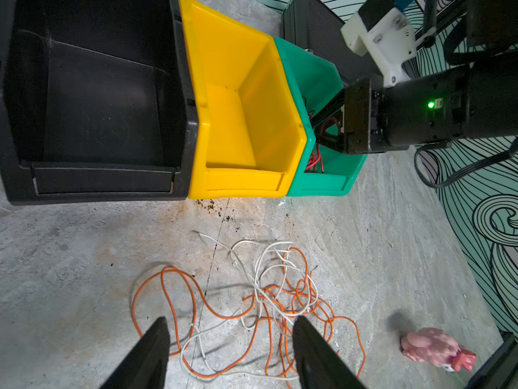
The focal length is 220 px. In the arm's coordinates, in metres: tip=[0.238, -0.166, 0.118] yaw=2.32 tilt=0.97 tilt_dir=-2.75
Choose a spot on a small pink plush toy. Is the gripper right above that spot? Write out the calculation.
Small pink plush toy: pixel (428, 345)
Spot straight below the gripper: (168, 316)
Offset right in the image ≈ 0.314 m
Offset up in the image ≈ -0.037 m
Image right, in the arm's axes = (cos(yaw), sin(yaw)) = (cos(2.32), sin(2.32)) = (-0.681, 0.732)
Image up, in the arm's axes = (-sin(yaw), cos(yaw)) = (-0.732, -0.681)
Move = offset right × image right + offset up × image up = 0.314 × (-0.681, 0.732) + (-0.037) × (-0.732, -0.681) = (-0.187, 0.255) m
Goal = tip + move = (0.238, -0.166) + (-0.187, 0.255) = (0.051, 0.089) m
Length of the move = √((-0.187)² + 0.255²) = 0.316 m
Lined up (within 0.02 m)? 0.316 ≥ 0.02, so no
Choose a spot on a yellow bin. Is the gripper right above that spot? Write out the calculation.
Yellow bin: pixel (251, 139)
Spot straight below the gripper: (168, 316)
Offset right in the image ≈ 0.087 m
Offset up in the image ≈ 0.198 m
Image right, in the arm's axes = (cos(yaw), sin(yaw)) = (cos(2.32), sin(2.32)) = (-0.681, 0.732)
Image up, in the arm's axes = (-sin(yaw), cos(yaw)) = (-0.732, -0.681)
Move = offset right × image right + offset up × image up = 0.087 × (-0.681, 0.732) + 0.198 × (-0.732, -0.681) = (-0.204, -0.071) m
Goal = tip + move = (0.238, -0.166) + (-0.204, -0.071) = (0.034, -0.237) m
Length of the move = √((-0.204)² + (-0.071)²) = 0.216 m
Lined up (within 0.02 m)? 0.216 ≥ 0.02, so no
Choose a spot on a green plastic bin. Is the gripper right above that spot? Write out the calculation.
Green plastic bin: pixel (314, 81)
Spot straight below the gripper: (168, 316)
Offset right in the image ≈ 0.177 m
Offset up in the image ≈ 0.301 m
Image right, in the arm's axes = (cos(yaw), sin(yaw)) = (cos(2.32), sin(2.32)) = (-0.681, 0.732)
Image up, in the arm's axes = (-sin(yaw), cos(yaw)) = (-0.732, -0.681)
Move = offset right × image right + offset up × image up = 0.177 × (-0.681, 0.732) + 0.301 × (-0.732, -0.681) = (-0.341, -0.075) m
Goal = tip + move = (0.238, -0.166) + (-0.341, -0.075) = (-0.103, -0.241) m
Length of the move = √((-0.341)² + (-0.075)²) = 0.349 m
Lined up (within 0.02 m)? 0.349 ≥ 0.02, so no
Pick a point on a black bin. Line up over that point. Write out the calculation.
Black bin: pixel (85, 85)
Spot straight below the gripper: (168, 316)
Offset right in the image ≈ -0.105 m
Offset up in the image ≈ 0.194 m
Image right, in the arm's axes = (cos(yaw), sin(yaw)) = (cos(2.32), sin(2.32)) = (-0.681, 0.732)
Image up, in the arm's axes = (-sin(yaw), cos(yaw)) = (-0.732, -0.681)
Move = offset right × image right + offset up × image up = -0.105 × (-0.681, 0.732) + 0.194 × (-0.732, -0.681) = (-0.071, -0.209) m
Goal = tip + move = (0.238, -0.166) + (-0.071, -0.209) = (0.167, -0.375) m
Length of the move = √((-0.071)² + (-0.209)²) = 0.221 m
Lined up already (within 0.02 m)? 0.221 ≥ 0.02, so no
